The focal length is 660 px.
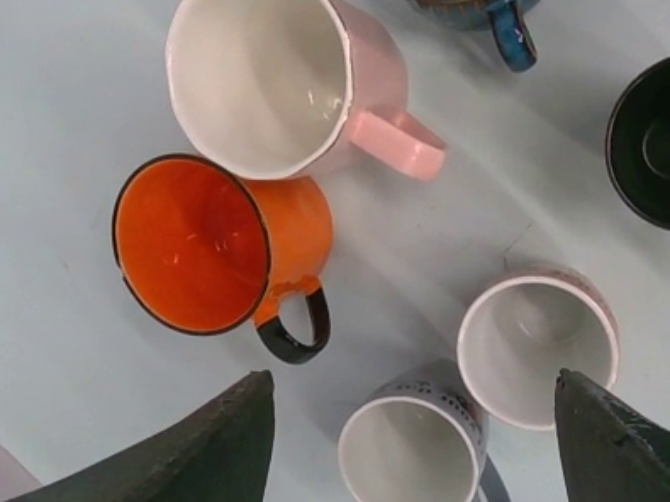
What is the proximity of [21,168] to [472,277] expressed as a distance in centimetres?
31.4

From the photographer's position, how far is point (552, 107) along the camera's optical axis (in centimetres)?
33.4

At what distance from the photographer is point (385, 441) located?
320mm

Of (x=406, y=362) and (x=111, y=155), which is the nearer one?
(x=406, y=362)

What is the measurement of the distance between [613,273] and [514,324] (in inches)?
2.34

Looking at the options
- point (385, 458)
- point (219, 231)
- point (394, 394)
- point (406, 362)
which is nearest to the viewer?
point (394, 394)

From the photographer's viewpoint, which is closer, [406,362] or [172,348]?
[406,362]

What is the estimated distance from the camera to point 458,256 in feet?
1.199

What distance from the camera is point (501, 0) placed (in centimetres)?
28.5

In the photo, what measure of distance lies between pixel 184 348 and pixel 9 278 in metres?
0.146

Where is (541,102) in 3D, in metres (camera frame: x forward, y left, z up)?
(0.336, -0.106, 0.076)

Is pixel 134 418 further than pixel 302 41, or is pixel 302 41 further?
pixel 134 418

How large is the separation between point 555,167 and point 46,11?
0.328 m

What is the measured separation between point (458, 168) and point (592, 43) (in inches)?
3.60

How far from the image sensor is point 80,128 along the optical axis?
45.3 cm

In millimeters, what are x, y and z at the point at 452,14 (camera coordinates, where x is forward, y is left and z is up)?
(300, -53, 105)

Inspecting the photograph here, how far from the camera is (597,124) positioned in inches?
12.87

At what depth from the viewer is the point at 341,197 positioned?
388 millimetres

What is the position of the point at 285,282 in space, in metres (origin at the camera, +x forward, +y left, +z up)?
(0.338, 0.024, -0.016)

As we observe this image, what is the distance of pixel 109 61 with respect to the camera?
17.18 inches

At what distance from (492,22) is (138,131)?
240mm

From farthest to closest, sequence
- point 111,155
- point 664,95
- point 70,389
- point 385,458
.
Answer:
point 70,389, point 111,155, point 385,458, point 664,95

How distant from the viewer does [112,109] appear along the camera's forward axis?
441mm
